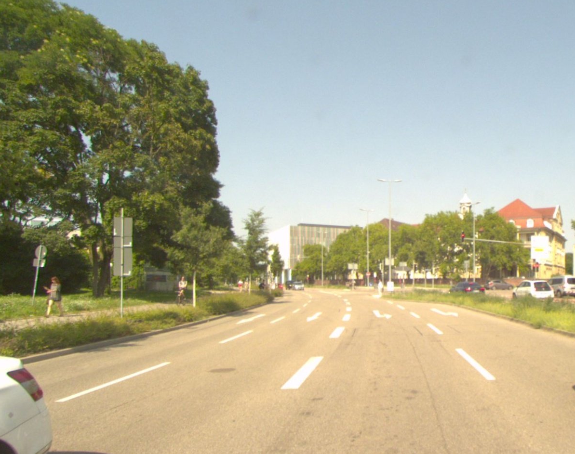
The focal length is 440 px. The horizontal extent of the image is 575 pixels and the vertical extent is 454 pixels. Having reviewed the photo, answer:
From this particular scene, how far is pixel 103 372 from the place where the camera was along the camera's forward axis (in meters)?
9.76

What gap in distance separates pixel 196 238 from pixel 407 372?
15.6 meters

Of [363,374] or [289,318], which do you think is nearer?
[363,374]

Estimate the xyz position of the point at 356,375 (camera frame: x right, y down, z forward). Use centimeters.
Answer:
(123, 265, 756)

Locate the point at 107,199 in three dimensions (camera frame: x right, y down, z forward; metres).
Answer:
(-10.80, -1.47, 32.28)

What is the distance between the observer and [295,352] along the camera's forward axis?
10.7m

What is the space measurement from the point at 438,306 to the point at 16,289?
33.0m

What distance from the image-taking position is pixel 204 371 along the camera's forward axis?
9.09 metres

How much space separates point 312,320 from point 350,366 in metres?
10.8

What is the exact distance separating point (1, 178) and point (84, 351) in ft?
14.4

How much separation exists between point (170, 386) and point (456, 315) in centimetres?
1395

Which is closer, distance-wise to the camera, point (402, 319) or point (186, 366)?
point (186, 366)

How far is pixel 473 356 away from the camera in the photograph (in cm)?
824

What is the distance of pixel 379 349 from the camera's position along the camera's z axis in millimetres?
10245

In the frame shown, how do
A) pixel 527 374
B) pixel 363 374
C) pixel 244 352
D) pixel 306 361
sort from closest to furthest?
pixel 527 374, pixel 363 374, pixel 306 361, pixel 244 352

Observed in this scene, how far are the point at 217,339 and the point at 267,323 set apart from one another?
4.96m

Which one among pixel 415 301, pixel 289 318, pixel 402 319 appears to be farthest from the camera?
pixel 415 301

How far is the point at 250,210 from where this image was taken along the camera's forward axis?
33452mm

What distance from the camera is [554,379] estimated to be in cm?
595

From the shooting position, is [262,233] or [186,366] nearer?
[186,366]

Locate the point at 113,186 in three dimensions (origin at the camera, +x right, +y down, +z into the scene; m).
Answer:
(-9.47, -2.07, 29.37)

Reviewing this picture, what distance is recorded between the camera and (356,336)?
1300 cm

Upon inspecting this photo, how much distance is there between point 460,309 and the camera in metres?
21.3
